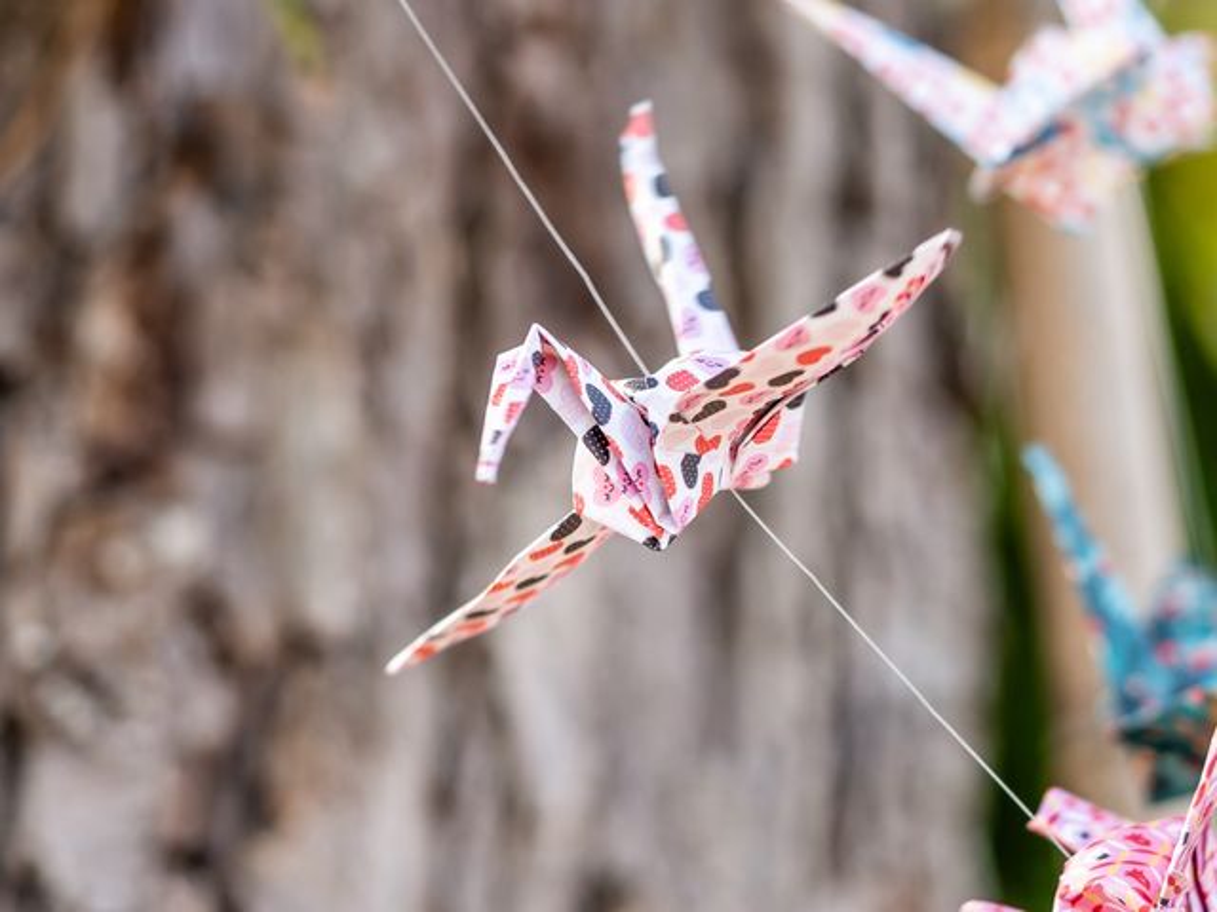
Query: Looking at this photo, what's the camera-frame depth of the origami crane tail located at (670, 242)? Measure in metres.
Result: 0.418m
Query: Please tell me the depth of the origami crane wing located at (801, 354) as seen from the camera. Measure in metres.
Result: 0.364m
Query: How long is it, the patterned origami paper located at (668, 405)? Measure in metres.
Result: 0.119m
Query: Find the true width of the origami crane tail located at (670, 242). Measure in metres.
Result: 0.009m
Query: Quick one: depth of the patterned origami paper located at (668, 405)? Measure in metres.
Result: 0.382m
